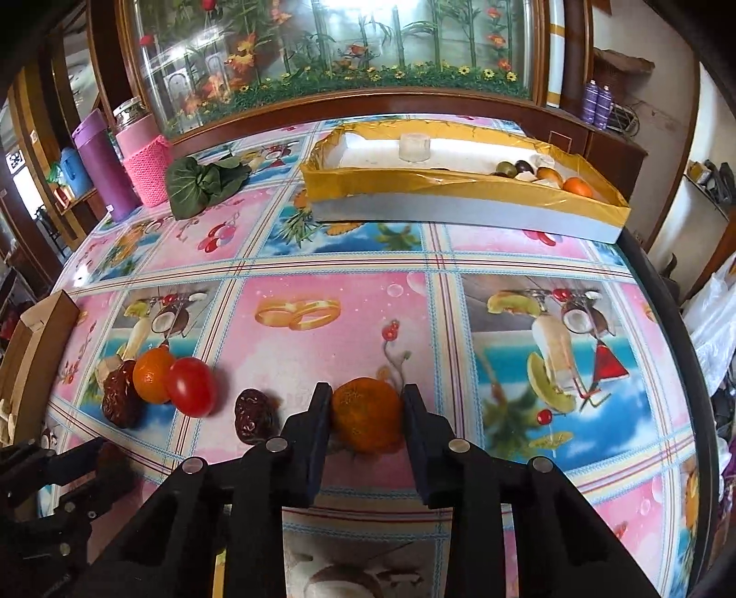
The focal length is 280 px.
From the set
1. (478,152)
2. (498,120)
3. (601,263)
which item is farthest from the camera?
(498,120)

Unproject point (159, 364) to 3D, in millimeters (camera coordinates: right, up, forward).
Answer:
(-114, -26, 126)

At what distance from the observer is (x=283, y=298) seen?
0.175 metres

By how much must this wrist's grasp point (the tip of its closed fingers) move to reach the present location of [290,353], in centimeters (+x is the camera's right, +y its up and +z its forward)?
(-4.1, 1.7, 2.1)

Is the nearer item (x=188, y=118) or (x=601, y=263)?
(x=601, y=263)

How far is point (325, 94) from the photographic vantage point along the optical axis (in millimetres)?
858

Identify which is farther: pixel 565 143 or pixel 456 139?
pixel 565 143

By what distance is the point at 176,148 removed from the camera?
956 millimetres

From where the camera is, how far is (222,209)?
268 millimetres

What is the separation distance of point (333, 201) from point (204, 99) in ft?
4.261

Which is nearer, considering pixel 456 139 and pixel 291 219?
pixel 291 219

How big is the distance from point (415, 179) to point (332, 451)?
0.172 m

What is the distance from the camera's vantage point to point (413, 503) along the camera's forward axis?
100 mm

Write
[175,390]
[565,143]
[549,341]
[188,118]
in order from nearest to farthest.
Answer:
1. [175,390]
2. [549,341]
3. [565,143]
4. [188,118]

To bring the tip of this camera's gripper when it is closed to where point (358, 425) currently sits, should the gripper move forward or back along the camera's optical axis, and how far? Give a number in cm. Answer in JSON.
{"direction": "back", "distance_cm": 2.5}

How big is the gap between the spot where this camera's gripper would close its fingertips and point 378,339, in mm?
34

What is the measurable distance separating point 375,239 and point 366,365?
10.2 centimetres

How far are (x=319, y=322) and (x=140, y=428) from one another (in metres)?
0.136

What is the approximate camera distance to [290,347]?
153 millimetres

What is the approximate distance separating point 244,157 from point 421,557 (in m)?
0.492

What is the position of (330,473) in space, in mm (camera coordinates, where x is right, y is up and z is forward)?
(-15, -69, 111)

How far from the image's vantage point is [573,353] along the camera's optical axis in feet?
0.429

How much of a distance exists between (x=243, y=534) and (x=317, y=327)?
0.402 feet

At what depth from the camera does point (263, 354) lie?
151 mm

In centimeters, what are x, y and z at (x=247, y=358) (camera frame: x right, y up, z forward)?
(-6.6, -2.3, 15.1)

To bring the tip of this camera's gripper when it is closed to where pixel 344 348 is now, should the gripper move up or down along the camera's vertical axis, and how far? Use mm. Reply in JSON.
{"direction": "up", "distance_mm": 20}

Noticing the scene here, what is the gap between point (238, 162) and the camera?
0.977ft
